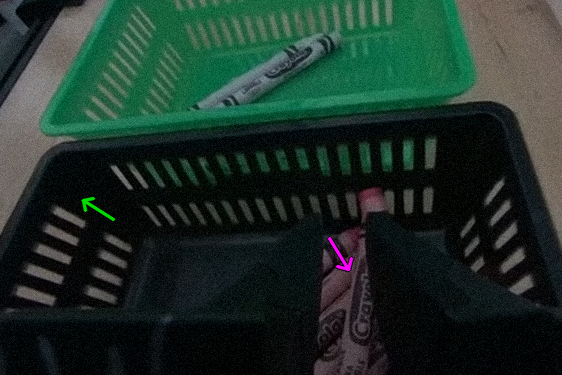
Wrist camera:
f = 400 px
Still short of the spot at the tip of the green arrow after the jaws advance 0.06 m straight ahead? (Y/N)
N.

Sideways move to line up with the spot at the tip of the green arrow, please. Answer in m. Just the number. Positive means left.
0.094

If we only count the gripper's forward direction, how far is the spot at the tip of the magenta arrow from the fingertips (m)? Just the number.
0.016

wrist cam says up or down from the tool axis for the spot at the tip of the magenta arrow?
down

